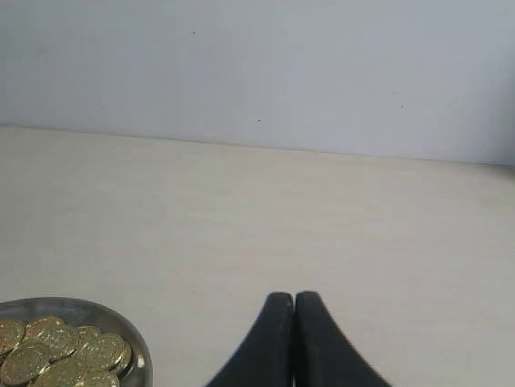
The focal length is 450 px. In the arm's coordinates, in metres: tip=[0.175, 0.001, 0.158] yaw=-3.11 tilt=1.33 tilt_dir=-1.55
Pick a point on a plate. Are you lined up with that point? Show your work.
Plate: at (138, 357)
Where the gripper would land if lowered vertically: below the picture
Gap right in the picture ≈ -0.104 m
Gap up in the picture ≈ 0.130 m
Picture right, in the arm's axes = (cos(yaw), sin(yaw)) = (cos(-3.11), sin(-3.11)) = (-1.000, -0.032)
Picture up, in the arm's axes = (-sin(yaw), cos(yaw)) = (0.032, -1.000)
Move = gap right × picture right + gap up × picture up = -0.104 × (-1.000, -0.032) + 0.130 × (0.032, -1.000) = (0.108, -0.127) m
Target = tip + move = (0.175, 0.001) + (0.108, -0.127) = (0.283, -0.126) m
Length of the move = √(0.108² + (-0.127)²) = 0.167 m
Lined up (within 0.02 m)? 0.167 ≥ 0.02, so no
